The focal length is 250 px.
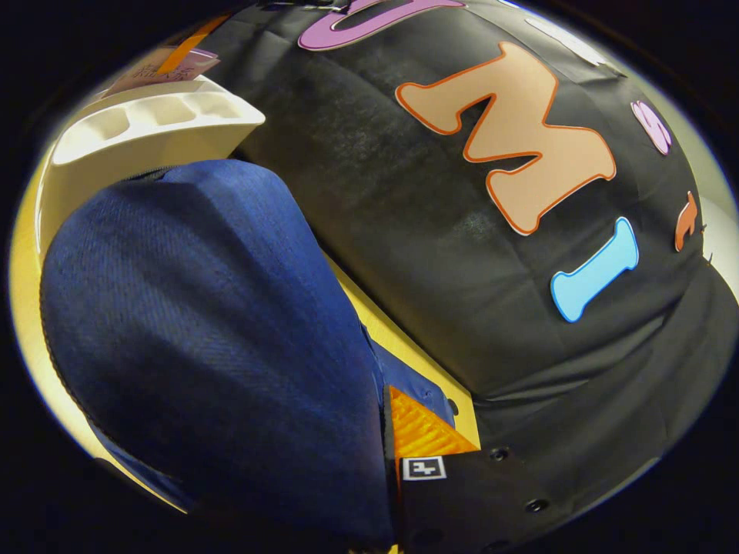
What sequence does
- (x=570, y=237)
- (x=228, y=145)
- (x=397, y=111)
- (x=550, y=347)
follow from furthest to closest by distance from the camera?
(x=550, y=347)
(x=570, y=237)
(x=397, y=111)
(x=228, y=145)

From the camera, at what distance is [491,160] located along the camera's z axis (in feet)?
1.025

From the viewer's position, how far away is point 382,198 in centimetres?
38.6

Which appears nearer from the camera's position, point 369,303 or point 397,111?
point 397,111

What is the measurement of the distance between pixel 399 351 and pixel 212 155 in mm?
478

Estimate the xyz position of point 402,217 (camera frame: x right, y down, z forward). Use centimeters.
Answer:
(5.5, -11.2, 39.5)

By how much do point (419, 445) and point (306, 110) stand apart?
0.493 m

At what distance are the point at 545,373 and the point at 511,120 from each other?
2.272ft

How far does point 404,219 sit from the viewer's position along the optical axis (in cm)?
39.7

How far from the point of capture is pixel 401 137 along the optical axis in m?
0.326

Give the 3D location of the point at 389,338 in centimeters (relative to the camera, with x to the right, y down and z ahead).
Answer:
(4.1, 14.0, 48.2)

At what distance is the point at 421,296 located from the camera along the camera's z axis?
46.2cm

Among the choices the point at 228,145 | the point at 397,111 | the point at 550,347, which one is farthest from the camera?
the point at 550,347

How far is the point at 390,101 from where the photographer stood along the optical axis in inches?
11.61

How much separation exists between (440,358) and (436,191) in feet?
1.401

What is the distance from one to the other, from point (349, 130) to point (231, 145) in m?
0.219

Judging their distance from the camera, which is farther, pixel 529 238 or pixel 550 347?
pixel 550 347

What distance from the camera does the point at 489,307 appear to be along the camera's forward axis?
0.449 meters

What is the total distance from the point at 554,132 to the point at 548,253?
26.0 cm

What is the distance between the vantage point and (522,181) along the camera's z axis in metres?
0.321

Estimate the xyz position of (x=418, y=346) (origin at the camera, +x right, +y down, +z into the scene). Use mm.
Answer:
(113, 184, 545)

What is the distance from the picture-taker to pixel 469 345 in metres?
0.503

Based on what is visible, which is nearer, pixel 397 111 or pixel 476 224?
pixel 397 111
